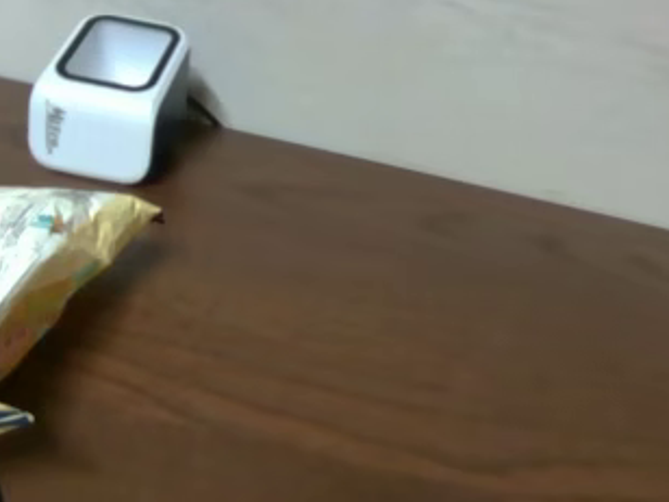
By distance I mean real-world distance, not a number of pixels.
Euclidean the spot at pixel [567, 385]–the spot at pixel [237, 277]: 8.1 inches
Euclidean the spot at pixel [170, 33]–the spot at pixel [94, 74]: 2.9 inches
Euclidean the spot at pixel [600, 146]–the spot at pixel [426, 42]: 6.7 inches
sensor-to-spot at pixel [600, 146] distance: 23.1 inches
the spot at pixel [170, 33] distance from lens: 21.4 inches
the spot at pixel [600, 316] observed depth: 18.4 inches
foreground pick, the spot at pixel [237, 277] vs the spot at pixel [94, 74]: The spot at pixel [237, 277]
